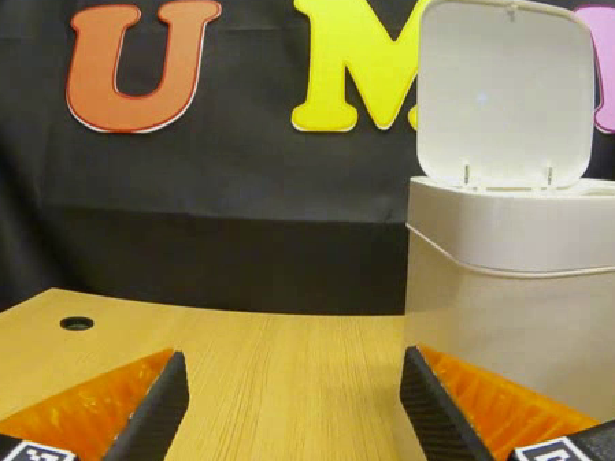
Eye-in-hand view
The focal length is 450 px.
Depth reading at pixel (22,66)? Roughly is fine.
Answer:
Pixel (22,66) sits about 63 cm away.
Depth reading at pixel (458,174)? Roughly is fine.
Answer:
Pixel (458,174) sits about 36 cm away.
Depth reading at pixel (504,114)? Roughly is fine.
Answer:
Pixel (504,114) sits about 34 cm away.
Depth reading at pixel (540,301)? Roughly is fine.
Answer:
Pixel (540,301) sits about 19 cm away.
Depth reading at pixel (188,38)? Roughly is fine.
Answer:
Pixel (188,38) sits about 66 cm away.
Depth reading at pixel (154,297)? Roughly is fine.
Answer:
Pixel (154,297) sits about 72 cm away.
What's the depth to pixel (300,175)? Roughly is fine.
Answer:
Roughly 68 cm.
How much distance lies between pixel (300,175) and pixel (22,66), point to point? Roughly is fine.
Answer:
Around 57 cm, point to point.
